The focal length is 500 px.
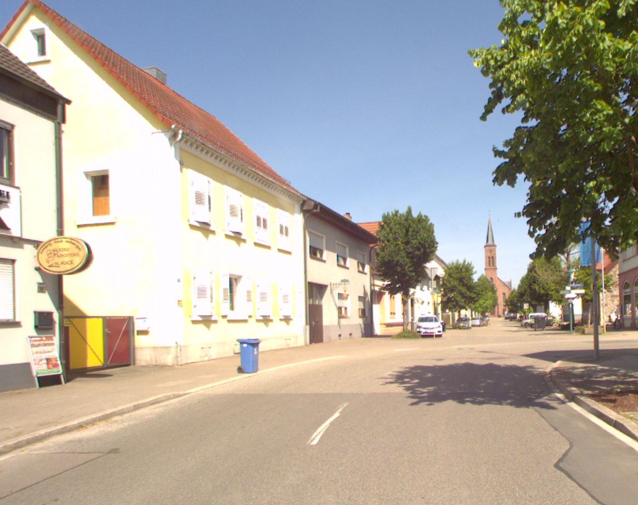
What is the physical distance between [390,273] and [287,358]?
14.5 m

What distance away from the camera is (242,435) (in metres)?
6.62

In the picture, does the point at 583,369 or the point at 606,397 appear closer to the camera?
the point at 606,397

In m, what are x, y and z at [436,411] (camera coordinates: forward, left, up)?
(7.53, -1.88, -2.49)

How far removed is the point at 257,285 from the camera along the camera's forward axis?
21.2 metres

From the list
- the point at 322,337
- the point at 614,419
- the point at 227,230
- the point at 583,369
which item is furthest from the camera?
the point at 322,337

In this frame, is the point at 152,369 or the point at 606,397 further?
the point at 152,369

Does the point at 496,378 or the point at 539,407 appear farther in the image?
the point at 496,378

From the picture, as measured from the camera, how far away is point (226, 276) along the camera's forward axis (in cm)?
1912

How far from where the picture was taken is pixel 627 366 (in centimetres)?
1054

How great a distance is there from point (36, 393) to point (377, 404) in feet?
22.9

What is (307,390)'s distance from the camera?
10477 millimetres

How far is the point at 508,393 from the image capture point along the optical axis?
347 inches

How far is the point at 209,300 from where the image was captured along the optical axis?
17.7m

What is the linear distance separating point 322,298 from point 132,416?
20.0 metres

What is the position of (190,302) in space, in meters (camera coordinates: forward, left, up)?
(17.18, 3.99, -1.66)

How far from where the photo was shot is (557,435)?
18.3 ft

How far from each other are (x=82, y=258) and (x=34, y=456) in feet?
19.8

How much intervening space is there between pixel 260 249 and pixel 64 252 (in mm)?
10334

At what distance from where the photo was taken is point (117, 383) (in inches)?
485

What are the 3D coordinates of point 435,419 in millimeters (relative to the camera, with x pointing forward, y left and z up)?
(6874, -1709, -2383)

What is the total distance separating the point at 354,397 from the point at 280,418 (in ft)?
6.83

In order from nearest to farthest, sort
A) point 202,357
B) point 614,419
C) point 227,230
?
point 614,419 < point 202,357 < point 227,230
